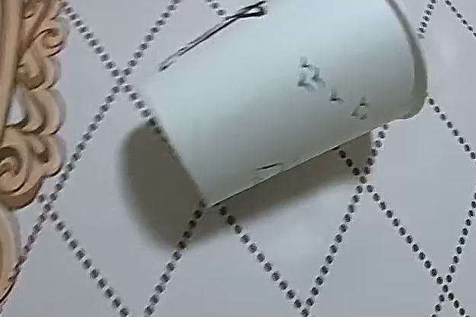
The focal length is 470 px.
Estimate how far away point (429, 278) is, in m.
0.202
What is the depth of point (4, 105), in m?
0.182
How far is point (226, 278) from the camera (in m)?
0.186
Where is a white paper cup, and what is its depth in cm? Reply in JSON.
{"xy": [286, 88], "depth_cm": 14.3}
